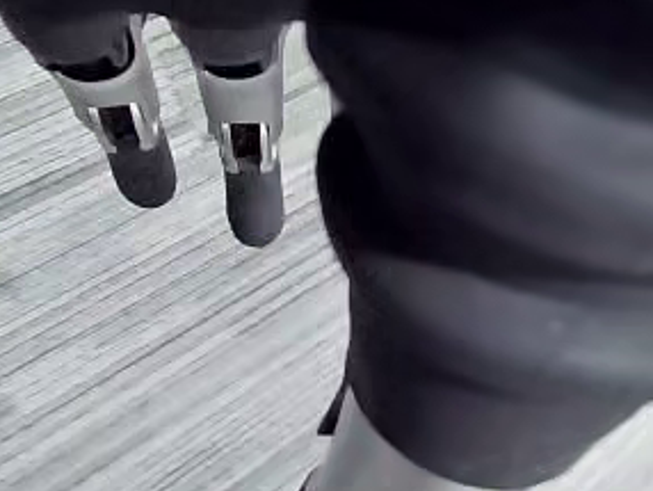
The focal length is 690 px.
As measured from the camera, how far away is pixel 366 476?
0.344ft

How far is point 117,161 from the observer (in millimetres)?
179

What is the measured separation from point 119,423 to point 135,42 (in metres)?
0.488

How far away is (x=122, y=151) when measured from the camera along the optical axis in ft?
0.575

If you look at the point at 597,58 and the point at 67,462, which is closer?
the point at 597,58

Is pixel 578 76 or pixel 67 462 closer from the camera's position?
pixel 578 76

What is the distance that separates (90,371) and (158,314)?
0.072m

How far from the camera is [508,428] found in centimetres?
8.2

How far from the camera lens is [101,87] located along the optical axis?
0.486 feet

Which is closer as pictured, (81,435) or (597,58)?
(597,58)

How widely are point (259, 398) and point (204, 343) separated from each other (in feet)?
0.236

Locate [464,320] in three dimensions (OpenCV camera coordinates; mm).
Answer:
(14, 8, 70)

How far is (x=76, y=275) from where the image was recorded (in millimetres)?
566

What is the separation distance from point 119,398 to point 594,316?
555 millimetres

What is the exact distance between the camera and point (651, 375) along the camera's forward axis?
7.6 cm

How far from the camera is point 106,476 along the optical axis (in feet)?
1.838

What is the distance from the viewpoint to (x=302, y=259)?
2.129 feet

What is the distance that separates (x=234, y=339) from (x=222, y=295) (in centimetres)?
4.0

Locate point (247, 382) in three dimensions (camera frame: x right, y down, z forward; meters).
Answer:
(-0.071, 0.127, 0.618)

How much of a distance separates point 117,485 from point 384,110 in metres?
0.568

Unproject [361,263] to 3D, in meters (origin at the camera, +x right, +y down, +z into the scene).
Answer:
(0.004, 0.002, 0.076)
